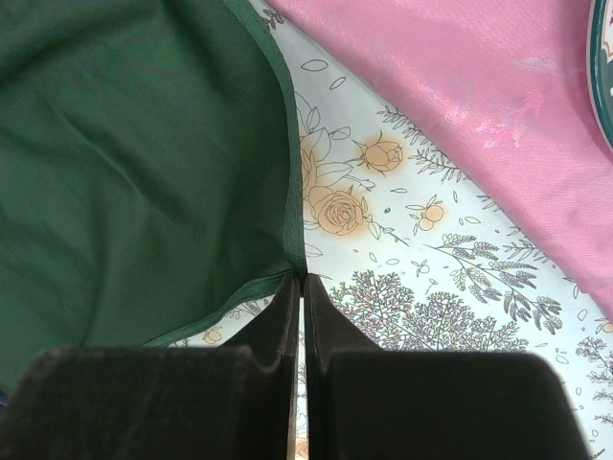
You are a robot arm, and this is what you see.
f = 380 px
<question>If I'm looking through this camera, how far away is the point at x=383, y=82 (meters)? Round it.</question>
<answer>0.17m</answer>
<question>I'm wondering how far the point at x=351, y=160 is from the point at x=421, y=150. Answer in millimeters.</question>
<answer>36mm</answer>
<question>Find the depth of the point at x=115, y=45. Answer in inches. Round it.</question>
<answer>7in</answer>
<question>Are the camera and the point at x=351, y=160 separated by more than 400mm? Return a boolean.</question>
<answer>false</answer>
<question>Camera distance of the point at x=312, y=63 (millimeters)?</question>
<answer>177mm</answer>
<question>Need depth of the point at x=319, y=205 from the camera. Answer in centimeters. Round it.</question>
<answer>21cm</answer>
